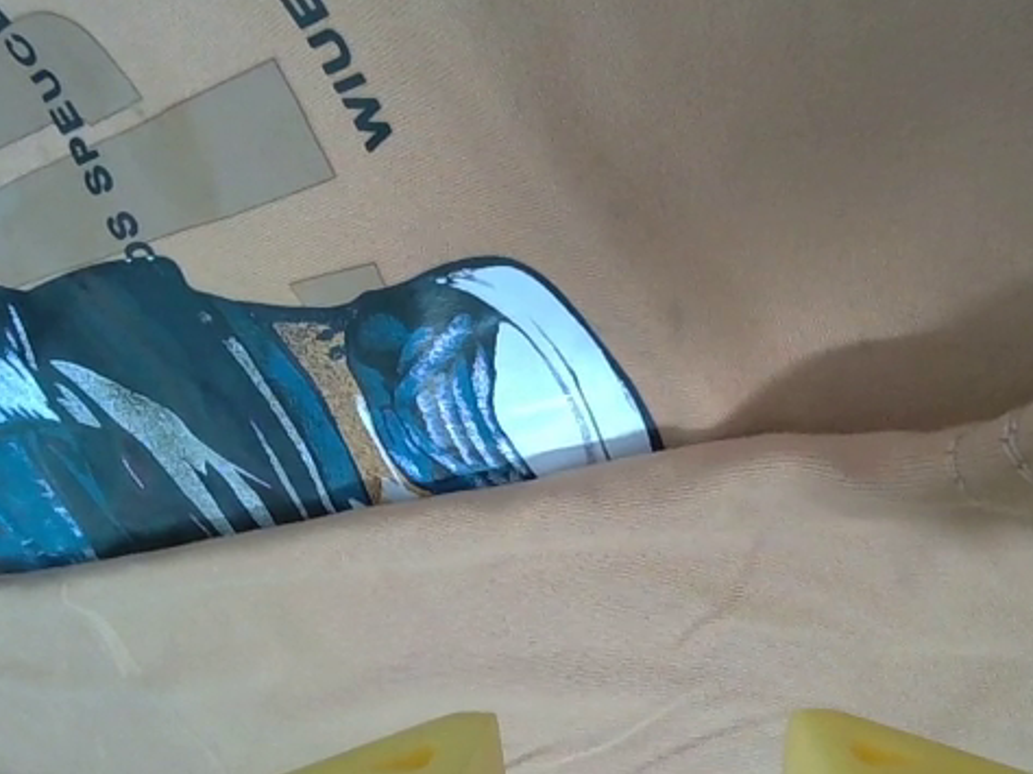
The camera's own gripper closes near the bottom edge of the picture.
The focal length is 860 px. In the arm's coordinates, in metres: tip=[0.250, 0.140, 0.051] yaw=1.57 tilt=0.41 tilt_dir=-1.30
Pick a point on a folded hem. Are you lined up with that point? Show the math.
Folded hem: at (661, 607)
Where the gripper would land: (754, 519)
Error right in the image ≈ -0.016 m
Error up in the image ≈ -0.025 m
Image right, in the arm's axes = (cos(yaw), sin(yaw)) = (cos(1.57), sin(1.57)) = (0.001, 1.000)
Image up, in the arm's axes = (-sin(yaw), cos(yaw)) = (-1.000, 0.001)
Move = error right * image right + error up * image up = -0.016 * (0.001, 1.000) + (-0.025) * (-1.000, 0.001) = (0.025, -0.016) m
New position = tip + move = (0.250, 0.140) + (0.025, -0.016) = (0.275, 0.124) m
Distance to move = sqrt(0.025^2 + (-0.016)^2) = 0.030 m
Lined up (within 0.02 m)? 0.030 >= 0.02, so no
